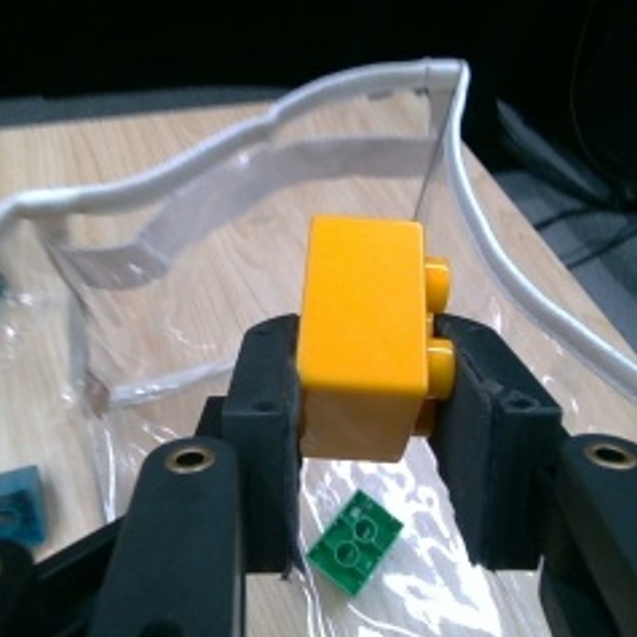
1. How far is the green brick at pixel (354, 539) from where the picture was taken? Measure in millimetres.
298 millimetres
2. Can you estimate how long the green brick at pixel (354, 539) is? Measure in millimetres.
43 millimetres
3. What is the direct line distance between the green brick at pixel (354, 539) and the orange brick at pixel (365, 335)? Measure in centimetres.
23.5 centimetres
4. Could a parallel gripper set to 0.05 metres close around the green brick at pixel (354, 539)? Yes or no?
yes
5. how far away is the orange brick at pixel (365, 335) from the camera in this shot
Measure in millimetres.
90 millimetres
